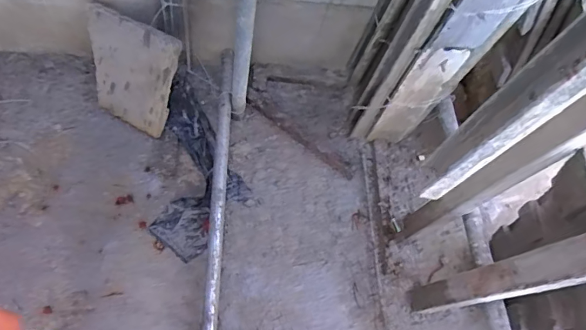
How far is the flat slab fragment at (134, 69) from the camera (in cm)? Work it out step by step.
Endpoints: (90, 2), (159, 137)
Physical span ~ 50.5 cm
Span in pixels = sqrt((159 - 90)**2 + (137 - 2)**2) = 152 px
Focal length ~ 430 px
Depth = focal length * physical span / span in pixels = 430 * 50.5 / 152 = 142.9 cm
